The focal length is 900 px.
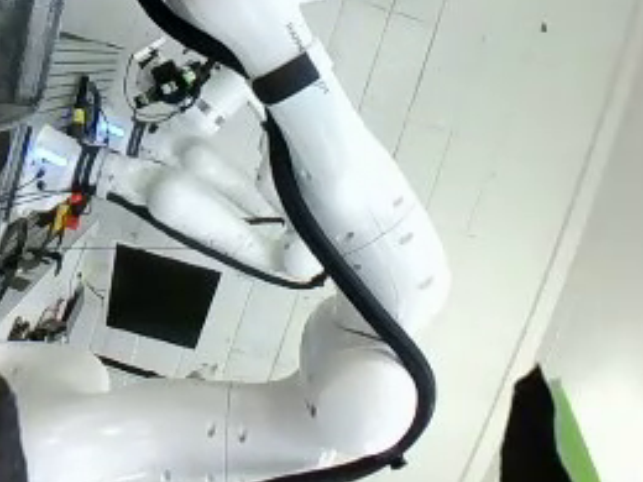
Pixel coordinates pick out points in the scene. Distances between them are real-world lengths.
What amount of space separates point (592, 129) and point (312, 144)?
3372 millimetres

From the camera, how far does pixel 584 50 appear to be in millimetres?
3789

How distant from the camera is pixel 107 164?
6.990ft

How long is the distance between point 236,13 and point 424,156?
10.496 ft

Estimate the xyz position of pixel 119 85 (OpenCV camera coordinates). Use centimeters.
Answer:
(-59.7, -46.2, 260.3)

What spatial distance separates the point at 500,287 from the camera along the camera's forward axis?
13.135 feet

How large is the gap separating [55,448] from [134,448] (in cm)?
7.7

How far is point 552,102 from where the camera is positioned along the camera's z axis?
12.567 feet

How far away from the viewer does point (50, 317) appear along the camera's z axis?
8.187 ft

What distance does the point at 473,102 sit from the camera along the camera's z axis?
12.509 ft

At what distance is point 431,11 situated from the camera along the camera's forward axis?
371.2 cm

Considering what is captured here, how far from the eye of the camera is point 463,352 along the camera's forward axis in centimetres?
406.4

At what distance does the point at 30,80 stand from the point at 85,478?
40.9 cm

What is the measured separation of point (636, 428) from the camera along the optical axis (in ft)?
9.542

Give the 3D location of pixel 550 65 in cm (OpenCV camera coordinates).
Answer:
(100.8, -74.7, 379.5)

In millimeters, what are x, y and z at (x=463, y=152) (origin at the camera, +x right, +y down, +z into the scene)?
(620, -378, 3857)
